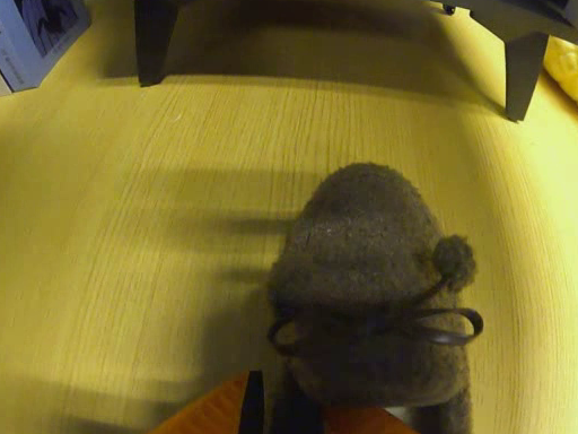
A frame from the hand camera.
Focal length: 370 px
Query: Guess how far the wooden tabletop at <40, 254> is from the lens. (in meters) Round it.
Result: 0.19 m
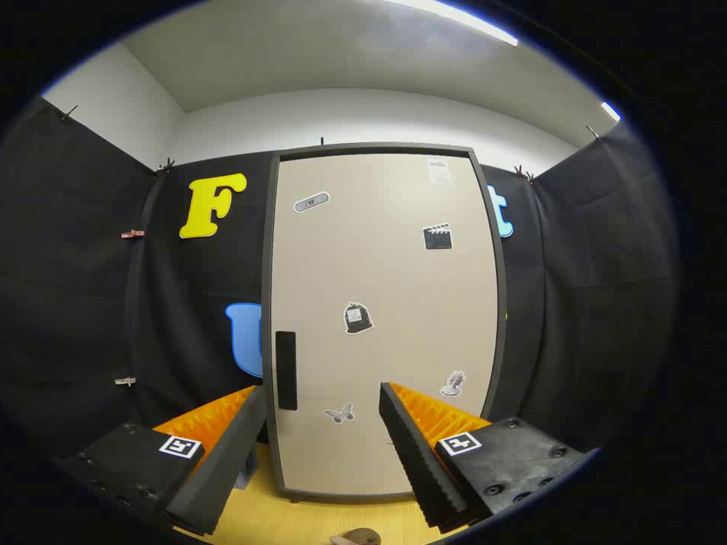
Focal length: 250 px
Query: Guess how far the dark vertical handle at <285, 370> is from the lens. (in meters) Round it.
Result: 0.35 m
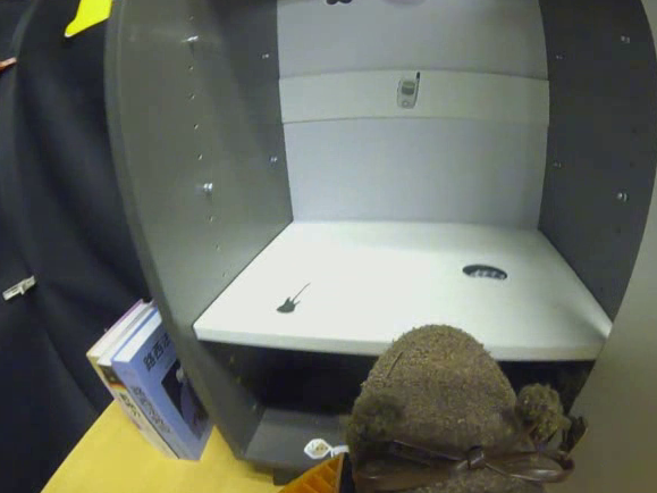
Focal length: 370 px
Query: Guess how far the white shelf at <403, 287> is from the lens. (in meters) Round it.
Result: 0.31 m
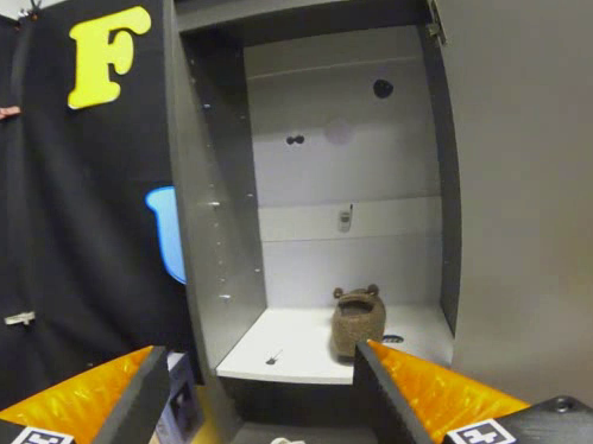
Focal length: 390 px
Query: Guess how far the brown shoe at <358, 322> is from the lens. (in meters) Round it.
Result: 0.52 m
